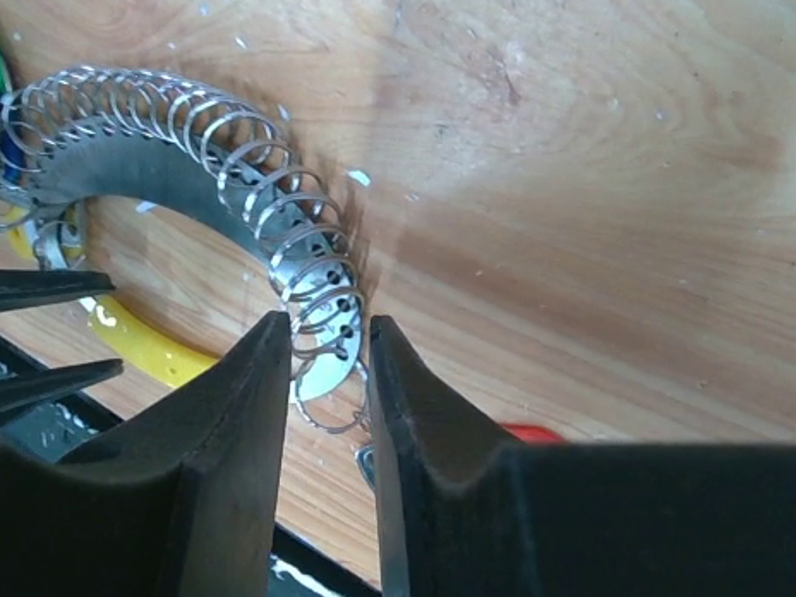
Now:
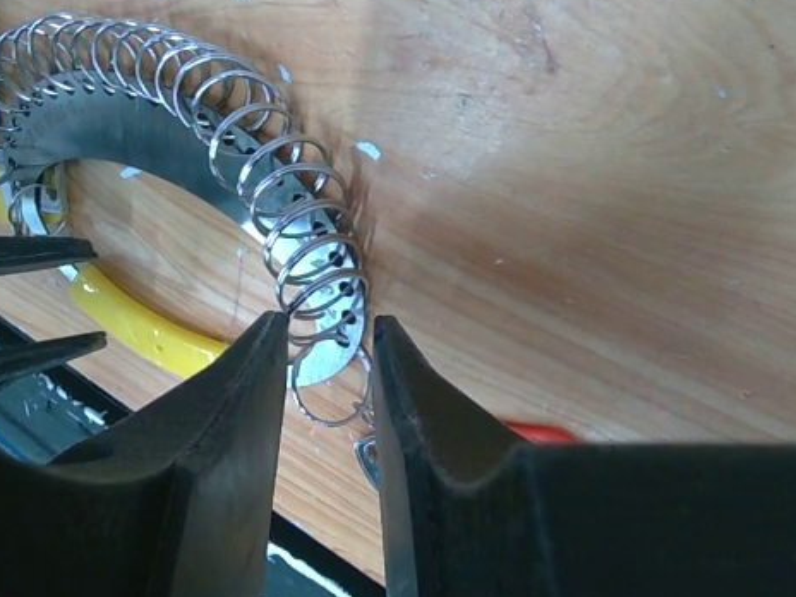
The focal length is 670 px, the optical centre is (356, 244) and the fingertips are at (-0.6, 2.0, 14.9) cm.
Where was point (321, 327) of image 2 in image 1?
[321, 341]
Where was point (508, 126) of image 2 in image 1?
[480, 151]
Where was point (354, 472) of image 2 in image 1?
[356, 482]
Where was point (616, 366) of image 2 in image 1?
[587, 364]
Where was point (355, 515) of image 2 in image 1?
[359, 525]
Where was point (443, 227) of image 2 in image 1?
[428, 244]
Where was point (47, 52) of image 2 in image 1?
[70, 100]
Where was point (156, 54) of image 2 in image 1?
[169, 99]
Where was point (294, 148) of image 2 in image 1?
[293, 179]
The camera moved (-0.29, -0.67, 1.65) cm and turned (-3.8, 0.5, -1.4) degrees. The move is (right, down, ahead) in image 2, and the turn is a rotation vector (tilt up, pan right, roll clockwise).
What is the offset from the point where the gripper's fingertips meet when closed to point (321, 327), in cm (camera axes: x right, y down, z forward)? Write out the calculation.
Same point in image 1: (321, 341)
Lens distortion: small
Without the rotation = (321, 341) rotated by (3.8, -0.5, 1.4) degrees = (314, 295)
Shift in y = 295 − 327 = -32 px
Pixels from centre = 295 − 244 = 51 px
Depth = (focal length × move down − pixels from centre × move ahead) ÷ shift = (670 × (-0.67) − 51 × 1.65) ÷ (-32) = (-448.9 − 84.15) ÷ (-32) = -533.05 ÷ (-32) = 16.7 cm
Right of the camera = (x − centre x) × depth ÷ focal length = (321 − 356) × 16.7 ÷ 670 = -0.9 cm
Down from the camera = (y − centre y) × depth ÷ focal length = (327 − 244) × 16.7 ÷ 670 = 2.1 cm
From the fingertips = (right, down, depth) − fingertips = (-0.9, 2.1, 16.7) − (-0.6, 2.0, 14.9) = (-0.3, 0.1, 1.8) cm
Between the fingers? maybe
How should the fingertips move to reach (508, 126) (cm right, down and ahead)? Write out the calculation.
Same point in image 1: (480, 151)
Lens distortion: small
Without the rotation = (480, 151) rotated by (3.8, -0.5, 1.4) degrees = (478, 108)
Shift in x = 478 − 508 = -30 px
Pixels from centre = 478 − 356 = 122 px
Depth = (focal length × move right − pixels from centre × move ahead) ÷ shift = (670 × (-0.29) − 122 × 1.65) ÷ (-30) = (-194.3 − 201.3) ÷ (-30) = -395.6 ÷ (-30) = 13.2 cm
Right of the camera = (x − centre x) × depth ÷ focal length = (508 − 356) × 13.2 ÷ 670 = 3.0 cm
Down from the camera = (y − centre y) × depth ÷ focal length = (126 − 244) × 13.2 ÷ 670 = -2.3 cm
From the fingertips = (right, down, depth) − fingertips = (3.0, -2.3, 13.2) − (-0.6, 2.0, 14.9) = (3.6, -4.3, -1.7) cm
Between the fingers? no
